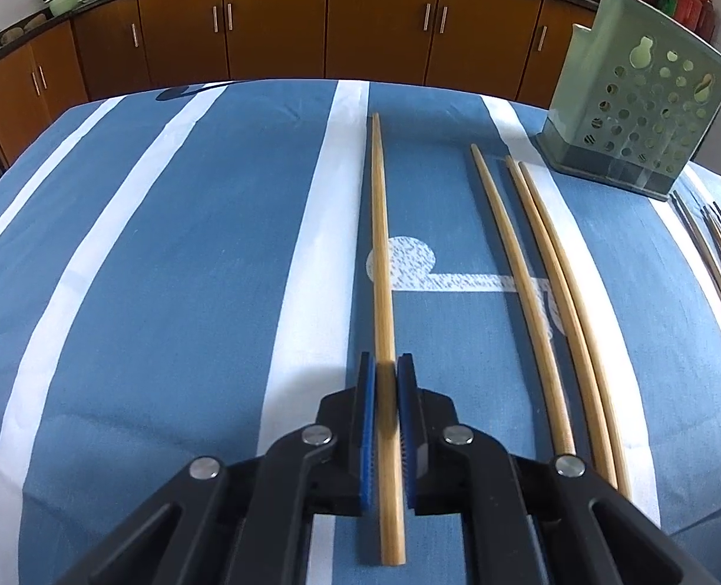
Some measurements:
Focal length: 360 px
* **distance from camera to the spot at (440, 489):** 0.063 meters
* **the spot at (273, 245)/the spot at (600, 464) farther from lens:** the spot at (273, 245)
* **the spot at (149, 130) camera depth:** 0.232 meters
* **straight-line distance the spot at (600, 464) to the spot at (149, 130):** 0.347 meters
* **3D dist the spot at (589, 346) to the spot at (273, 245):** 0.152 meters
